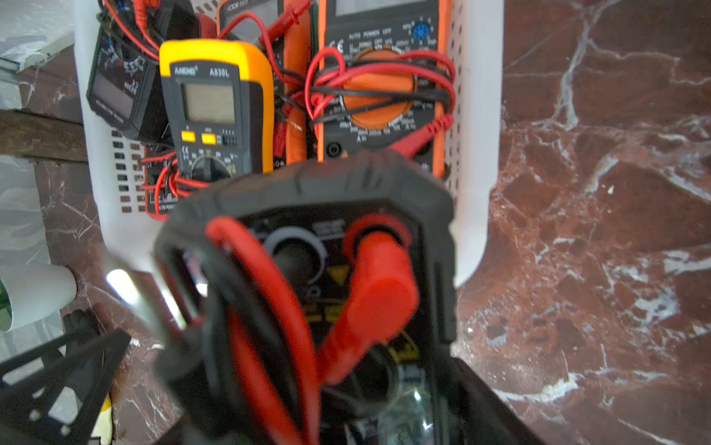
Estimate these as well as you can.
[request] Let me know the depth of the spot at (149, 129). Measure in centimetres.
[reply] 22.2 centimetres
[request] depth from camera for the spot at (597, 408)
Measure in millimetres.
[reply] 219 millimetres
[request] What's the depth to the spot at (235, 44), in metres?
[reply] 0.151 metres
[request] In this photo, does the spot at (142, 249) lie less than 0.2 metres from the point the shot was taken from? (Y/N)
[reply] N
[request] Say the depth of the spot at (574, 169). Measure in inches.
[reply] 8.1 inches
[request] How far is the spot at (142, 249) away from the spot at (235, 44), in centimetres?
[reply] 22.0 centimetres
